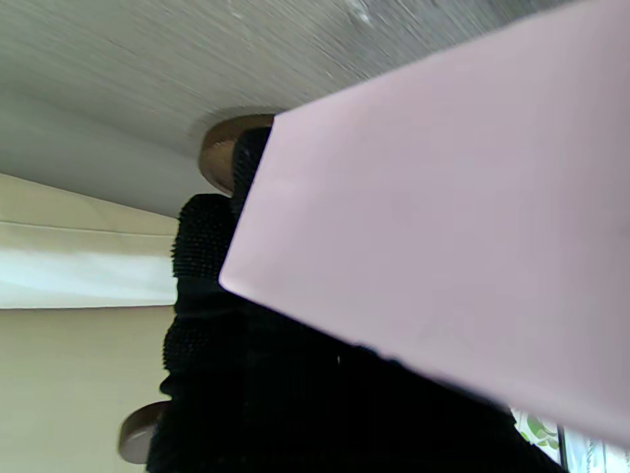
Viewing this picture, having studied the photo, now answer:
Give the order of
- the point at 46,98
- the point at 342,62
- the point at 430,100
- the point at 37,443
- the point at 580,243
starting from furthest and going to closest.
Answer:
the point at 37,443
the point at 46,98
the point at 342,62
the point at 430,100
the point at 580,243

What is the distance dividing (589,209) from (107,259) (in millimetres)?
428

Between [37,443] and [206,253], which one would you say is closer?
[206,253]

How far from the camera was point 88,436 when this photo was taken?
34.3 cm

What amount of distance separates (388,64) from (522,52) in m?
0.096

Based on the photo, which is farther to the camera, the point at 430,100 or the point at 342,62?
the point at 342,62

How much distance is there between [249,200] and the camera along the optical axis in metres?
0.095

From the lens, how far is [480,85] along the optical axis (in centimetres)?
6.0

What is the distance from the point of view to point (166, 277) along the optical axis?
0.417 metres

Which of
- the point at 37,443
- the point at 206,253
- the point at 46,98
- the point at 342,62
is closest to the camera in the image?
the point at 206,253

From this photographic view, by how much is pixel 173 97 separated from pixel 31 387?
0.301m

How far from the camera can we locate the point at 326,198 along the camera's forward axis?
0.077m

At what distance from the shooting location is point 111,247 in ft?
1.308

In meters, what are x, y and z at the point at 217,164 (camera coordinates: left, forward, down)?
(0.061, 0.235, -0.046)

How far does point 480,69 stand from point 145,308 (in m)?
0.407

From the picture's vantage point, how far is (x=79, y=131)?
0.245 metres

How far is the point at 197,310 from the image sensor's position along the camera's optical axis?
0.096 m

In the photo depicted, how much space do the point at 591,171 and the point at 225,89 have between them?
0.545ft

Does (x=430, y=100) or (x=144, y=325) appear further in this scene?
(x=144, y=325)

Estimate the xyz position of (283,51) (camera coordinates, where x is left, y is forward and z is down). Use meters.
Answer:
(0.012, 0.146, -0.074)

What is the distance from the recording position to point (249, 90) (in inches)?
6.88

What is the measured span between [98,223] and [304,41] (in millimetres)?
340

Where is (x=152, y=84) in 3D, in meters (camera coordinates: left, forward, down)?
(0.078, 0.182, -0.074)
